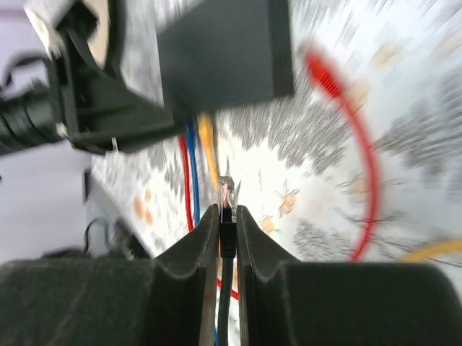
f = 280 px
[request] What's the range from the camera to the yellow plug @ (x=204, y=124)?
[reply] Its depth is about 28.0 centimetres.
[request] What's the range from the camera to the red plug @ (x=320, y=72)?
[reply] Its depth is about 19.4 centimetres.
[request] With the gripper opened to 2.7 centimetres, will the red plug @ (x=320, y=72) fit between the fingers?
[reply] yes
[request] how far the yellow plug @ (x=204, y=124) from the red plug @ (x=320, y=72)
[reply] Roughly 12.5 centimetres.
